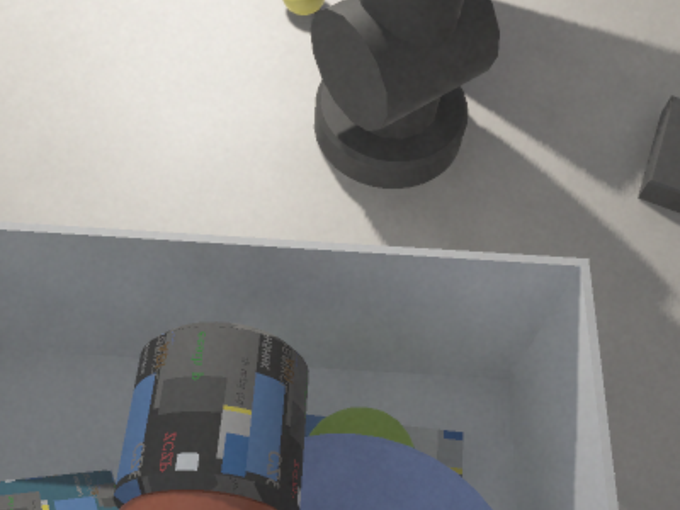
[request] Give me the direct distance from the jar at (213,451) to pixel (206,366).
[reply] approx. 41 millimetres
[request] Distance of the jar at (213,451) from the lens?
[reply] approx. 382 millimetres
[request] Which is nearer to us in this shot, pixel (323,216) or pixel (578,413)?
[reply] pixel (578,413)
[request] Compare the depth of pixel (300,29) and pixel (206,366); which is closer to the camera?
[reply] pixel (206,366)
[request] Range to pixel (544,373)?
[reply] approx. 535 millimetres
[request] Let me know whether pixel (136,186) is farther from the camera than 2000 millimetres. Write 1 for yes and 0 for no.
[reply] 0
